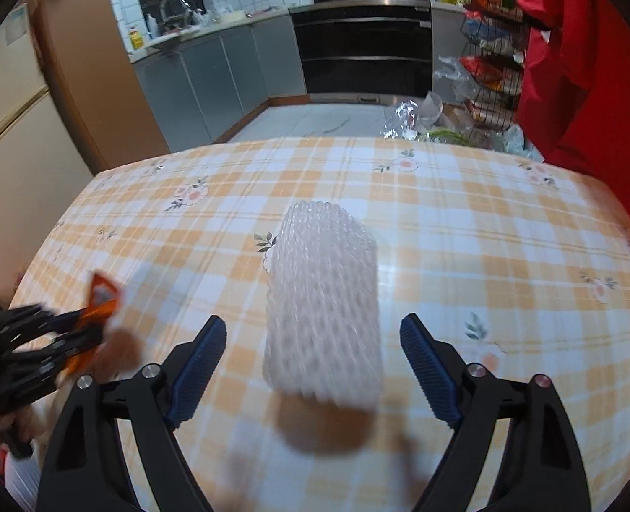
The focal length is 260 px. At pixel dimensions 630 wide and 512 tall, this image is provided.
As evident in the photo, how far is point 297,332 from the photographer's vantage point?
0.117m

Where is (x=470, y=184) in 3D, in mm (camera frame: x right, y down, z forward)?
(170, -77, 237)

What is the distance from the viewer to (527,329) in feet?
0.451

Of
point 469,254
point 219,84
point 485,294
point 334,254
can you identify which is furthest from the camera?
point 219,84

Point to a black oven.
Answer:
[364, 45]

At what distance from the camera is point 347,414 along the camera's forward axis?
0.134 metres

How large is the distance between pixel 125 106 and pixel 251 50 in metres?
1.118

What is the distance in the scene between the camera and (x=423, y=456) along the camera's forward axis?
0.107m

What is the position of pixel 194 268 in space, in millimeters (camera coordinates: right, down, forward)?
(-112, 12, 223)

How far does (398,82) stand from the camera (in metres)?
1.364

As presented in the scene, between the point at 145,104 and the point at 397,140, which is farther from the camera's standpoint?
the point at 145,104

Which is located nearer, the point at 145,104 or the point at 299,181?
the point at 299,181

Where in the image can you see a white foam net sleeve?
[322,301]

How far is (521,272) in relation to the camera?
0.166 meters

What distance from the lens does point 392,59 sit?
1238mm

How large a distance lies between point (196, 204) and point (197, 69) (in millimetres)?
1315

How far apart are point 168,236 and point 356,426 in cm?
26.2

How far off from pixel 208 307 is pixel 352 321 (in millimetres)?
128

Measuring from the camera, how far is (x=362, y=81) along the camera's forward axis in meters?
1.448
